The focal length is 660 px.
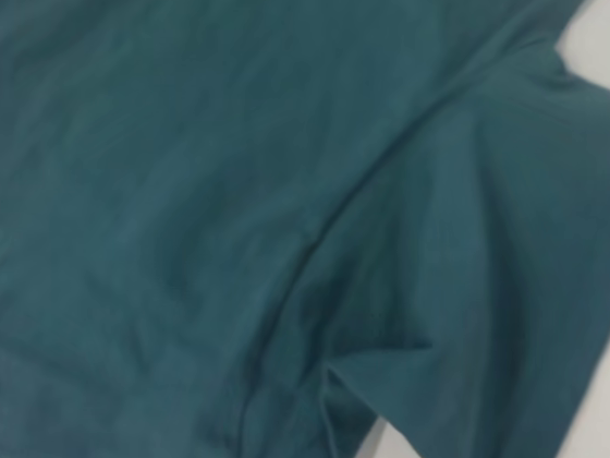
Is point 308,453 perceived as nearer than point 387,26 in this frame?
Yes

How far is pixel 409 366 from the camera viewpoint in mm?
253

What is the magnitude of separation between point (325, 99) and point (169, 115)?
0.225 ft

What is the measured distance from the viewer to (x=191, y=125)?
28.7 cm

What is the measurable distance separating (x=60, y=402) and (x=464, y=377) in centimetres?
15.4

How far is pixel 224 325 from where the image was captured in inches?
10.30

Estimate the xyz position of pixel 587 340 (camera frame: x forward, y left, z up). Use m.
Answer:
(0.264, -0.112, -0.044)

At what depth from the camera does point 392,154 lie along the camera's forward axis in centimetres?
28.5

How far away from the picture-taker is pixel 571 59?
0.993ft

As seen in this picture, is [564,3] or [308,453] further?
[564,3]

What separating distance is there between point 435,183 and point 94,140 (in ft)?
0.482

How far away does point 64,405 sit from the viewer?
0.252 m

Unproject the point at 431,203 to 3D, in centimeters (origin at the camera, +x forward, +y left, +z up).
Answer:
(27.6, -5.3, 1.1)

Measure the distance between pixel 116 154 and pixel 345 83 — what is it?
0.105 m

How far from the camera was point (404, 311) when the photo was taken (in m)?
0.266

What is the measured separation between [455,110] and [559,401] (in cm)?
12.7

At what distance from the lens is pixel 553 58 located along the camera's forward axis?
29.9cm

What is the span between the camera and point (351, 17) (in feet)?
1.000

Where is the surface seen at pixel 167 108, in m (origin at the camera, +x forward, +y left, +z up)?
(0.289, 0.060, 0.053)

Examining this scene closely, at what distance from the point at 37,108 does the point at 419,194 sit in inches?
6.66
